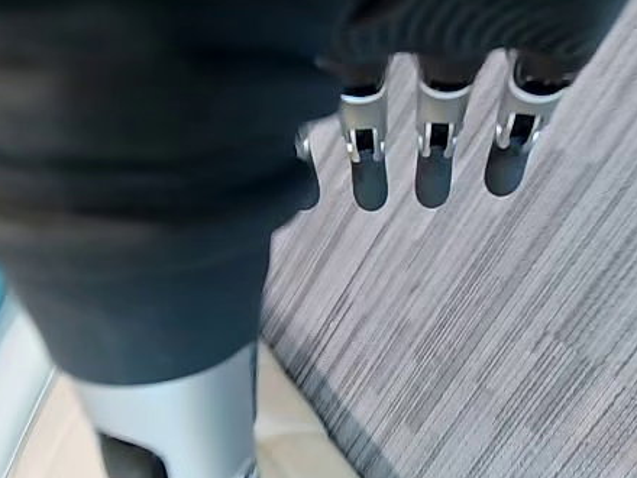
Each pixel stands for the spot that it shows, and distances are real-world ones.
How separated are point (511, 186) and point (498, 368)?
54.2cm

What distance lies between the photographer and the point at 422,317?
75.6 cm

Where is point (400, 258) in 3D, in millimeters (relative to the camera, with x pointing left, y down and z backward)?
(-153, 36, -829)

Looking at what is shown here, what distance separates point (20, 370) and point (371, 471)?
2.090 feet

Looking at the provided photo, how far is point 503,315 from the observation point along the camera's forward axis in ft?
2.169

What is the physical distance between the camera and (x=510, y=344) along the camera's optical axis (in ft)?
2.100

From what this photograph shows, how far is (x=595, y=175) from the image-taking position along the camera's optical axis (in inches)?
24.94

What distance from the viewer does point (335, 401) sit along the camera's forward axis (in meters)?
0.828

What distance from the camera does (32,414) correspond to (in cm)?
84.2

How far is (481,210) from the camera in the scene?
29.28 inches

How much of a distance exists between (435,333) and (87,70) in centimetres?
73.6

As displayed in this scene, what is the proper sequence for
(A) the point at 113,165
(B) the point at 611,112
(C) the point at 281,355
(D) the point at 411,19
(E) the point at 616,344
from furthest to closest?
(C) the point at 281,355, (B) the point at 611,112, (E) the point at 616,344, (D) the point at 411,19, (A) the point at 113,165

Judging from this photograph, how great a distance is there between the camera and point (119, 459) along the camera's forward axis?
7.1 cm

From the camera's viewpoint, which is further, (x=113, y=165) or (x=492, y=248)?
(x=492, y=248)

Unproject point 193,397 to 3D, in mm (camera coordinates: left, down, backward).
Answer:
(18, 24, -66)

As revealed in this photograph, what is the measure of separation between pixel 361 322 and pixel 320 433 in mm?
215

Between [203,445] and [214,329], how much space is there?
0.024 metres

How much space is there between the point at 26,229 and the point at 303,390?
0.897 meters

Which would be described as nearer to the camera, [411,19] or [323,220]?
[411,19]

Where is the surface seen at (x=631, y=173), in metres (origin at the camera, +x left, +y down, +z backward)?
(-0.421, -0.088, -0.603)

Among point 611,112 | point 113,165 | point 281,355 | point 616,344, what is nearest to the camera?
point 113,165

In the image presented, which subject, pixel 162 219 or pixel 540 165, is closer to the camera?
pixel 162 219

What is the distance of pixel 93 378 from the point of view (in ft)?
0.207
